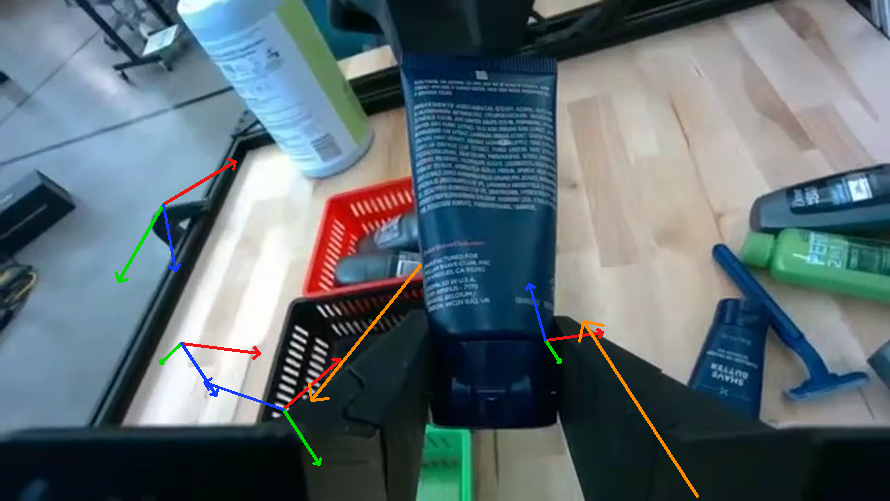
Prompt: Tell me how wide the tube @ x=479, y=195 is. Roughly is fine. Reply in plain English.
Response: Something like 3 centimetres.

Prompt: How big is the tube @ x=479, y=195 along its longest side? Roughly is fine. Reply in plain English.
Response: I'd guess 9 centimetres.

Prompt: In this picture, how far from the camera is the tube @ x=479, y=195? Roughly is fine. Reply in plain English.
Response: About 11 centimetres from the camera.

